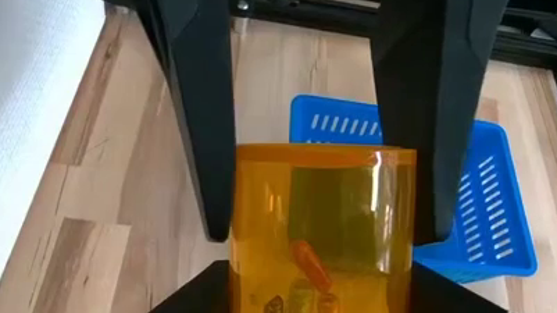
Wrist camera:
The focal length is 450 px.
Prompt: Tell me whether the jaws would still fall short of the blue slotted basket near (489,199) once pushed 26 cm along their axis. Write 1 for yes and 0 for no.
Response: 0

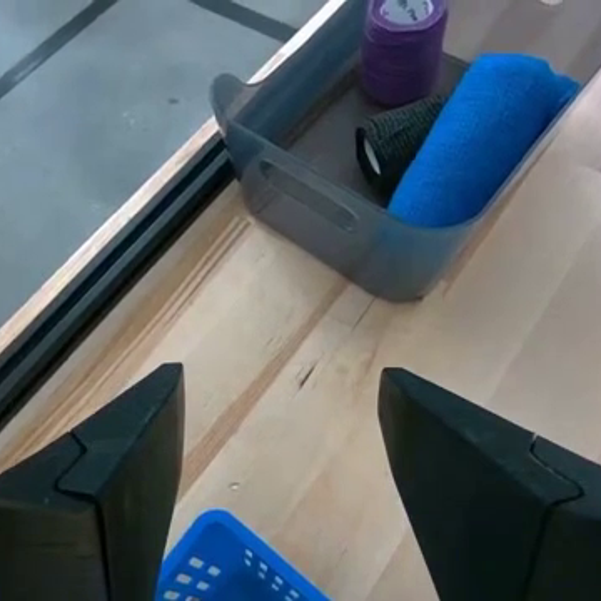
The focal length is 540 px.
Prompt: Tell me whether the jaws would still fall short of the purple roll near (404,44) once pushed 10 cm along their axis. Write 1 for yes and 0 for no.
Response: 1

